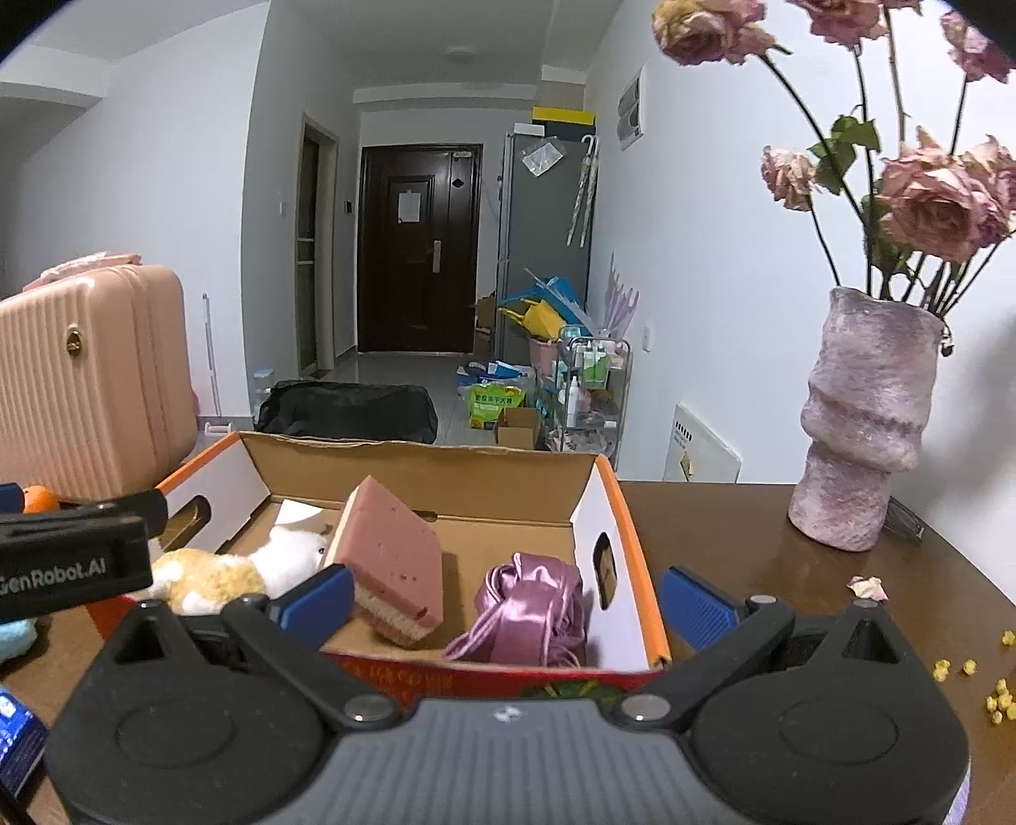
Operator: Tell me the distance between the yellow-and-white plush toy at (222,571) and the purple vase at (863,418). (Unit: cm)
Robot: 48.0 cm
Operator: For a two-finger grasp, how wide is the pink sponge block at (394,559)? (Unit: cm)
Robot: 7.8 cm
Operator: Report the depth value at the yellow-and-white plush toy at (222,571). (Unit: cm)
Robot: 22.0 cm
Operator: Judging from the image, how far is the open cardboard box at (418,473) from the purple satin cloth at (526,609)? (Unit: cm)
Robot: 20.8 cm
